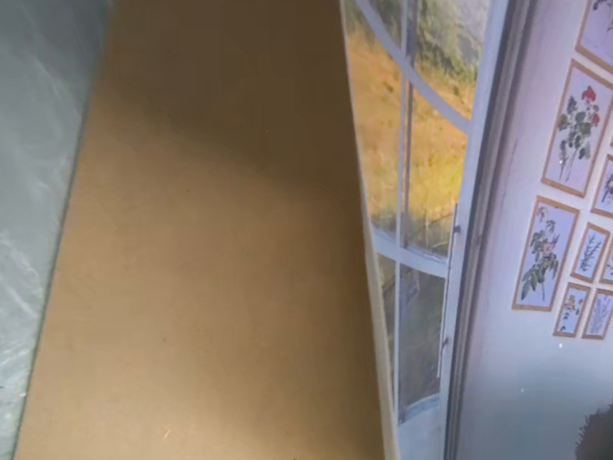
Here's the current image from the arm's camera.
Range to pixel (63, 78)?
Answer:
15.1 cm
Range to pixel (76, 264)?
Answer:
16.0 cm
Range to pixel (241, 301)?
Answer:
17.8 cm
Range to pixel (49, 131)?
Answer:
15.2 cm
